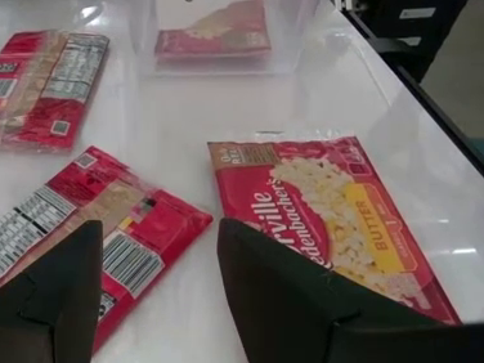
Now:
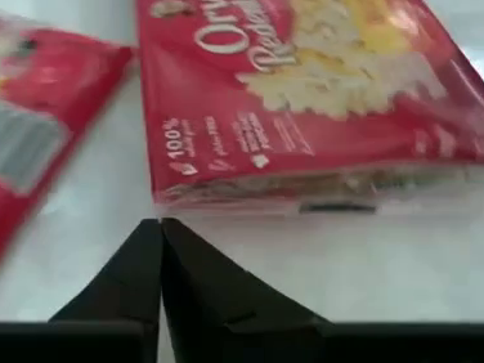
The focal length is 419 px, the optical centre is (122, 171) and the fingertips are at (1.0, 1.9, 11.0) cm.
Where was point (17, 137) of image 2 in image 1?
[135, 262]
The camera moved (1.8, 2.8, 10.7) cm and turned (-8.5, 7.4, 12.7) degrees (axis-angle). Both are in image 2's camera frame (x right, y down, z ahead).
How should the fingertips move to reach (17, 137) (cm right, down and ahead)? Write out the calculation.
Same point in image 1: (135, 262)
Lens distortion: small
With the camera's turn undone = (135, 262) rotated by (8.5, -7.4, -12.7) degrees = (94, 200)
Parallax in x = 94 - 17 = 77 px
Pixels from centre = 94 - 122 = -28 px
Depth = (focal length * move right - pixels from centre * move ahead) / parallax = (419 * 1.8 - (-28) * 10.7) / 77 = (754.2 - (-299.6)) / 77 = 1053.8 / 77 = 13.7 cm
Right of the camera = (x - centre x) * depth / focal length = (17 - 122) * 13.7 / 419 = -3.4 cm
Down from the camera = (y - centre y) * depth / focal length = (137 - 171) * 13.7 / 419 = -1.1 cm
Offset = (right, down, depth) - fingertips = (-3.4, -1.1, 13.7) - (1.0, 1.9, 11.0) = (-4.4, -3.0, 2.7) cm
Between the fingers? no
